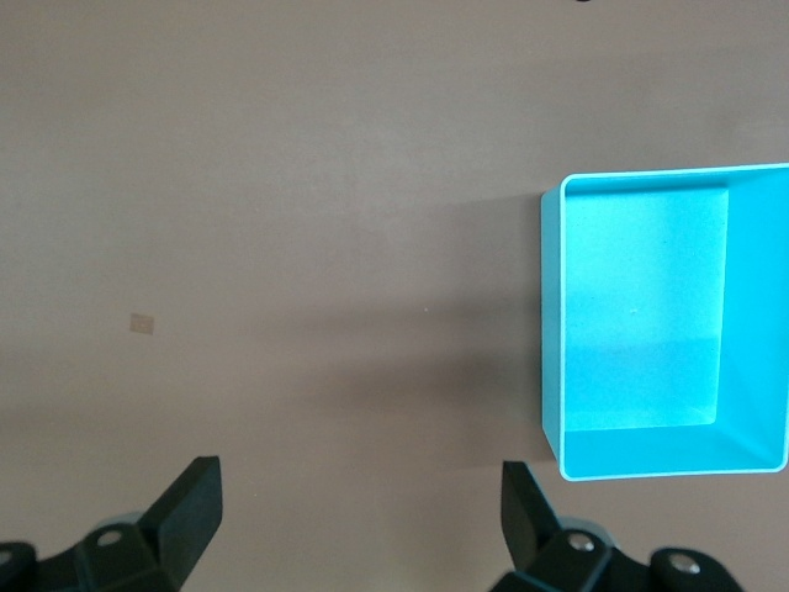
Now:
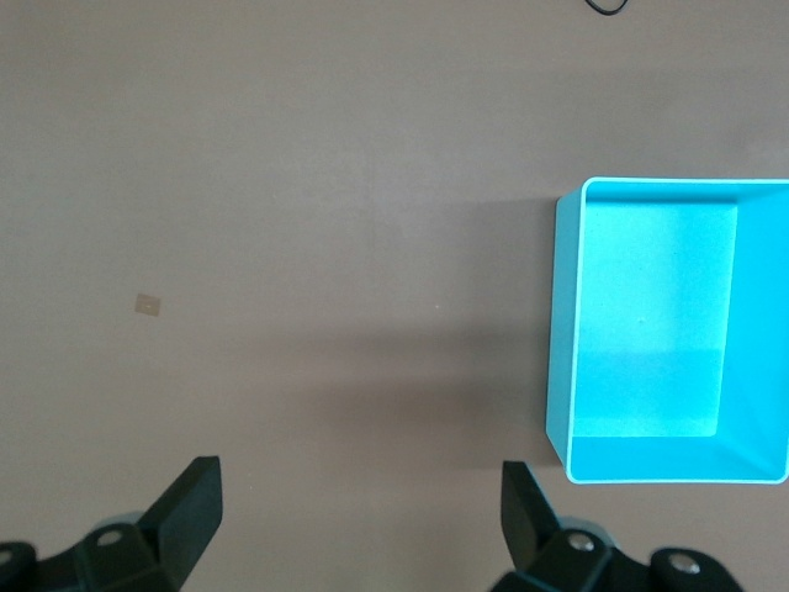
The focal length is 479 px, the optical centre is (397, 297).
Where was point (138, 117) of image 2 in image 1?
[118, 140]
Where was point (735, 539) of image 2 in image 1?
[739, 524]
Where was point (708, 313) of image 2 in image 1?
[702, 301]
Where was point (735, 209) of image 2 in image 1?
[726, 193]
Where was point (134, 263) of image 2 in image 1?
[126, 283]
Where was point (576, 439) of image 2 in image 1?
[569, 434]
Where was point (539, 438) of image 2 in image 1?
[535, 434]
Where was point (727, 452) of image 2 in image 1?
[726, 440]
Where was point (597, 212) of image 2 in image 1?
[582, 205]
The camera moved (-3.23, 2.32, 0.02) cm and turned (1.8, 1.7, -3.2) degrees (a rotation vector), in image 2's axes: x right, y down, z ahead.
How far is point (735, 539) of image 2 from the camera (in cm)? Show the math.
In image 1: (739, 524)
Lens distortion: small
With the camera's turn undone = (739, 524) rotated by (-1.8, -1.7, 3.2) degrees = (710, 556)
Disparity in x = 710 - 735 = -25 px
Pixels from centre = 710 - 397 = 313 px
Depth = (focal length * move right - pixels from centre * move ahead) / disparity = (479 * (-3.23) - 313 * 0.02) / (-25) = (-1547.17 - 6.26) / (-25) = -1553.43 / (-25) = 62.1 cm
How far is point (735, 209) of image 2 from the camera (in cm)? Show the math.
In image 1: (726, 193)
Lens distortion: small
With the camera's turn undone = (726, 193) rotated by (-1.8, -1.7, 3.2) degrees = (708, 228)
Disparity in x = 708 - 735 = -27 px
Pixels from centre = 708 - 397 = 311 px
Depth = (focal length * move right - pixels from centre * move ahead) / disparity = (479 * (-3.23) - 311 * 0.02) / (-27) = (-1547.17 - 6.22) / (-27) = -1553.39 / (-27) = 57.5 cm
